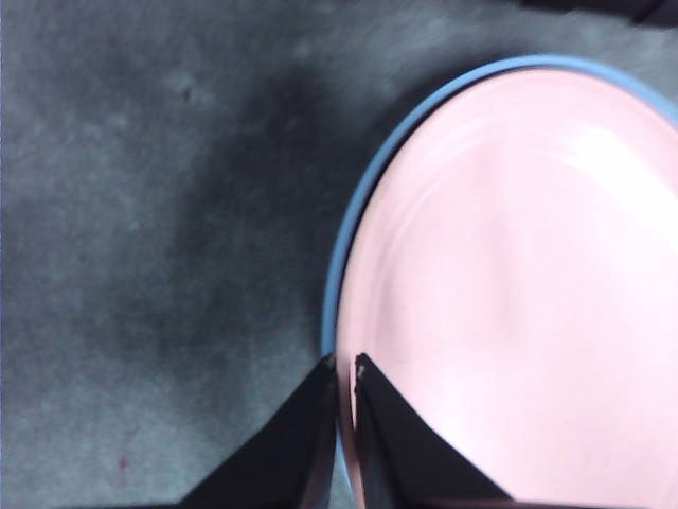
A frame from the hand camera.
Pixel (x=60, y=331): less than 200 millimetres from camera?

yes

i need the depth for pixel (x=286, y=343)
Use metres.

0.156 metres or so.

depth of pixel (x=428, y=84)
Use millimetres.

Approximately 185 millimetres.

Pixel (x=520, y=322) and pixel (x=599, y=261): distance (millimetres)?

49 millimetres or so.

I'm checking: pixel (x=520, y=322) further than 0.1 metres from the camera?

yes

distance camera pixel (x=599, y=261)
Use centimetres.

Somewhere near 20.4 centimetres.

